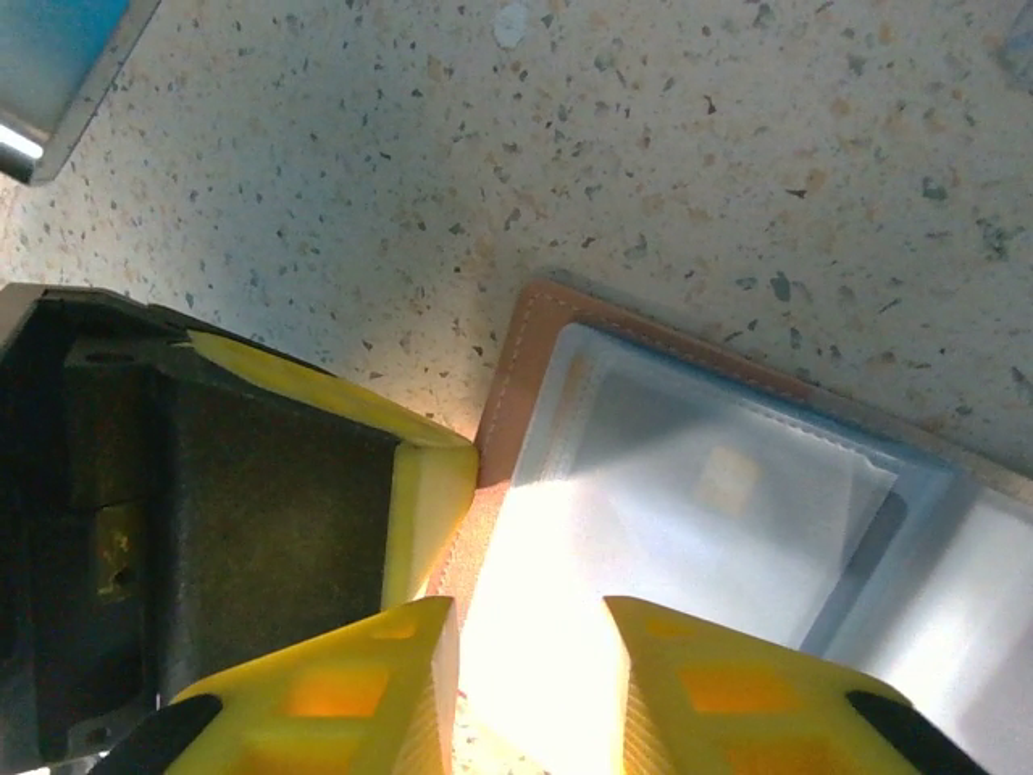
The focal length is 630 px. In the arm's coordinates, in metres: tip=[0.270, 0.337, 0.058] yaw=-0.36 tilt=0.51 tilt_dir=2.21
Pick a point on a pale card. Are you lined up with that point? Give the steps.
Pale card: pixel (719, 485)
Where the gripper would land: (600, 542)
Gap right in the picture ≈ 0.022 m
Gap up in the picture ≈ 0.015 m
Picture right, in the arm's axes = (cos(yaw), sin(yaw)) = (cos(-0.36), sin(-0.36)) = (0.936, -0.352)
Picture up, in the arm's axes = (-sin(yaw), cos(yaw)) = (0.352, 0.936)
Move = gap right · picture right + gap up · picture up = 0.022 · (0.936, -0.352) + 0.015 · (0.352, 0.936) = (0.026, 0.006) m
Goal = tip + move = (0.270, 0.337) + (0.026, 0.006) = (0.296, 0.343) m
Distance to move = √(0.026² + 0.006²) = 0.027 m
Lined up (within 0.02 m)? 0.027 ≥ 0.02, so no
